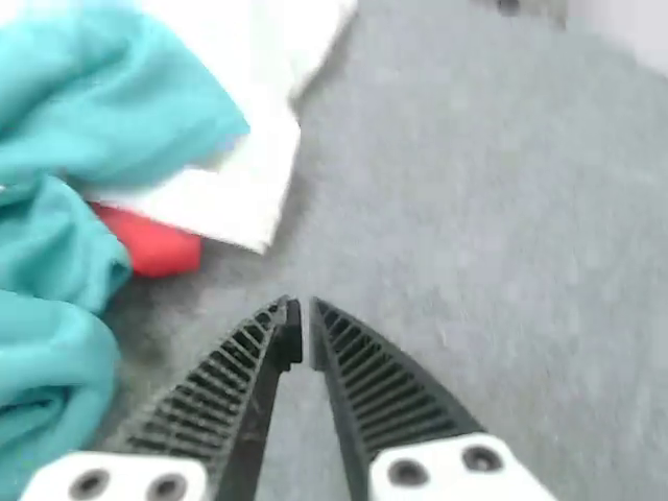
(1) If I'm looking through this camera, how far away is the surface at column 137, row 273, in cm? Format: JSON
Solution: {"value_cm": 22}
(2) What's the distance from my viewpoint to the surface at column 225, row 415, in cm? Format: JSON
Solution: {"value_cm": 9}
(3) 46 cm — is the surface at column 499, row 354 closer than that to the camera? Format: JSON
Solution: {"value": true}
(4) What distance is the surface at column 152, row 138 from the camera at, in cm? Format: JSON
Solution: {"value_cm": 20}
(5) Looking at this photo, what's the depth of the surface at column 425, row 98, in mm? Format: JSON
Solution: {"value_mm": 324}
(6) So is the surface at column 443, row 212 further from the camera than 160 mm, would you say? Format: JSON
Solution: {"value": true}
